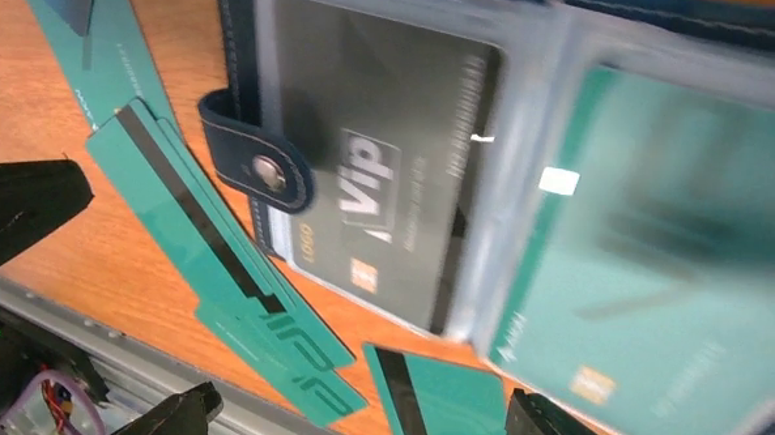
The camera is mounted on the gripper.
The arm sets a ruler down so it separates the dark grey card at pixel [380, 94] from the teal card at pixel [639, 316]. Which side of the ruler is the dark grey card at pixel [380, 94] on in the image, right or left?
(a) left
(b) right
a
Working left-to-right across the frame, which of the teal card at pixel [639, 316] and the dark grey card at pixel [380, 94] gets handled last, the teal card at pixel [639, 316] or the dark grey card at pixel [380, 94]?
(a) the teal card
(b) the dark grey card
a
